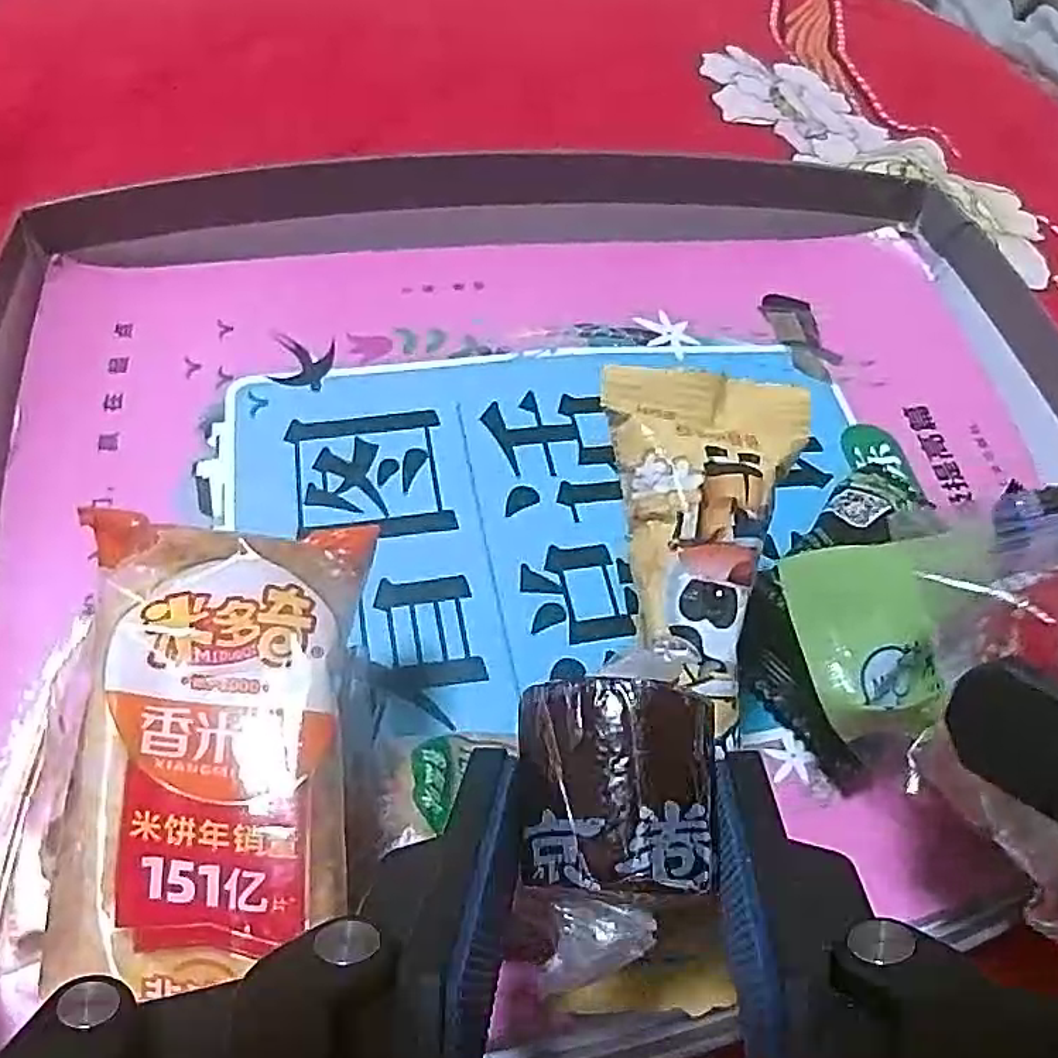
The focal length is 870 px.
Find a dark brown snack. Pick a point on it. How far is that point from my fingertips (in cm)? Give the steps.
Where the fingertips would meet: at (623, 779), depth: about 13.1 cm
Dark brown snack: at (613, 747), depth: about 11.3 cm
Ahead = object depth - fingertip depth = 11.3 - 13.1 = -1.8 cm
Right of the fingertips: about -0.1 cm
Down from the fingertips: about -0.9 cm
Total distance = sqrt(ahead^2 + right^2 + down^2) = sqrt((-1.8)^2 + (-0.1)^2 + (-0.9)^2) = 2.0 cm
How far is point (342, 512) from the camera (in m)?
0.191
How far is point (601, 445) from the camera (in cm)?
21.5
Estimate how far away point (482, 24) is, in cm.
36.0
